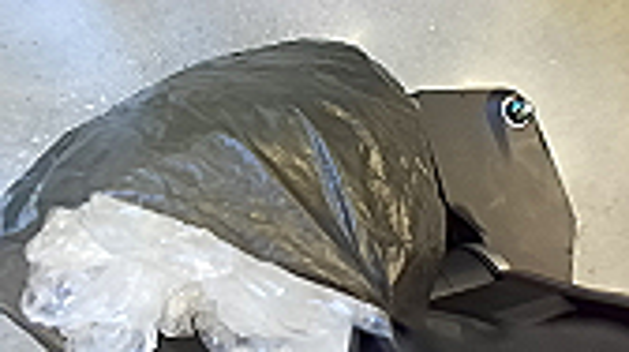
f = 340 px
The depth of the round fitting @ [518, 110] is 58.2 centimetres.
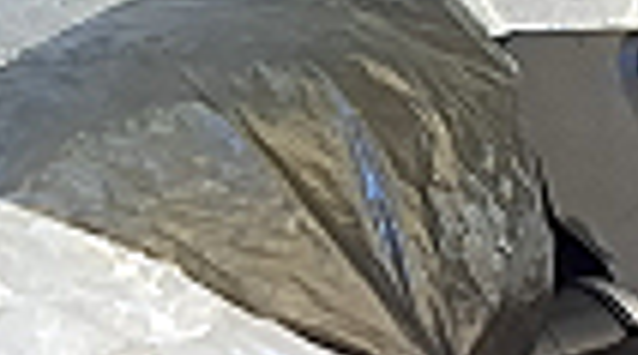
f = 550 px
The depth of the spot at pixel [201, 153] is 15.2 centimetres.
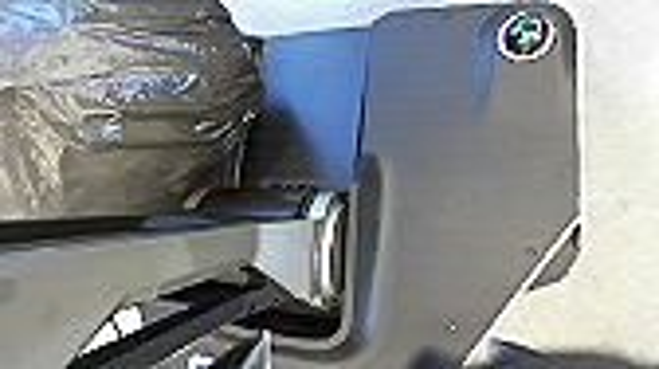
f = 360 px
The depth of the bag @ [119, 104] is 30.5 centimetres.
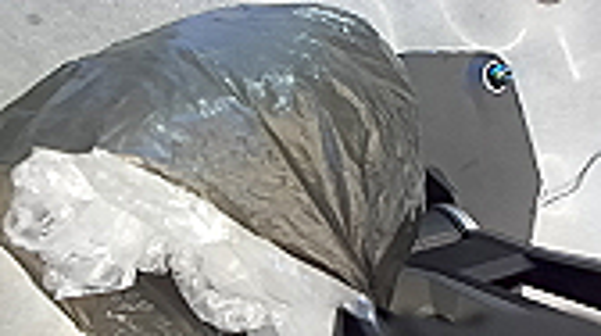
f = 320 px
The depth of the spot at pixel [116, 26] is 69.7 centimetres.
